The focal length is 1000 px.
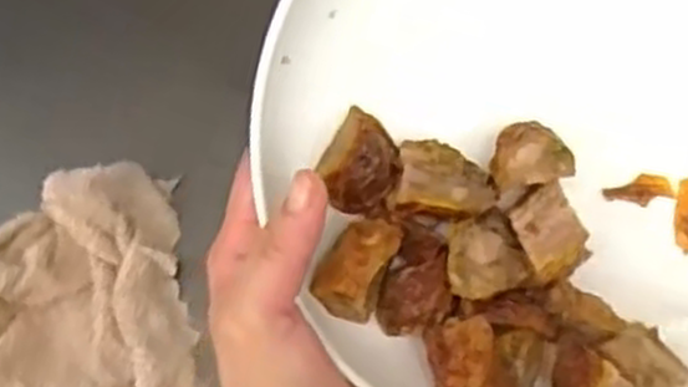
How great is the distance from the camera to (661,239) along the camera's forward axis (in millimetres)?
392

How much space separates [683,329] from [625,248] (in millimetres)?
38

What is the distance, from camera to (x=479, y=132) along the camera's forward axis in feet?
1.236

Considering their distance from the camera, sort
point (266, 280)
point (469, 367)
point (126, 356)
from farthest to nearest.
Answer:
1. point (126, 356)
2. point (469, 367)
3. point (266, 280)

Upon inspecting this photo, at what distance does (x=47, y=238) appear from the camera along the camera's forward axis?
0.497m

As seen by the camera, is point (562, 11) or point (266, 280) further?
point (562, 11)

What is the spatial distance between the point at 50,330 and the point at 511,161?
0.831ft

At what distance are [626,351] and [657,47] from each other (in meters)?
0.112

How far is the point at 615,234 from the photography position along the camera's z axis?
1.278ft

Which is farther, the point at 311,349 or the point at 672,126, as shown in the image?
the point at 672,126

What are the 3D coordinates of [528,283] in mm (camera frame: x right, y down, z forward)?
(67, 33, 366)

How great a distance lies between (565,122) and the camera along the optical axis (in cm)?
38.0

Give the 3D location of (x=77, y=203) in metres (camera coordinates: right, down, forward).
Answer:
(-0.132, 0.005, 0.489)

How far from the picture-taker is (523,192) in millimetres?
364

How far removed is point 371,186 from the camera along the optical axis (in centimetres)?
35.0

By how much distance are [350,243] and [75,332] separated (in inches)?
7.66

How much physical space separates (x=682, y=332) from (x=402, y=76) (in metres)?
0.148

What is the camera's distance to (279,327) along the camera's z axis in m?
0.318

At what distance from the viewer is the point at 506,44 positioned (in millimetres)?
366

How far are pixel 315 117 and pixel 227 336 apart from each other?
84 millimetres

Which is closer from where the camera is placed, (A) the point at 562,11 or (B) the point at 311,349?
(B) the point at 311,349

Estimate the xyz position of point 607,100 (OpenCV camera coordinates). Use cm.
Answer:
(9.8, -3.5, 37.8)

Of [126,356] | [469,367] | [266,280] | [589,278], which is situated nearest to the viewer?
[266,280]
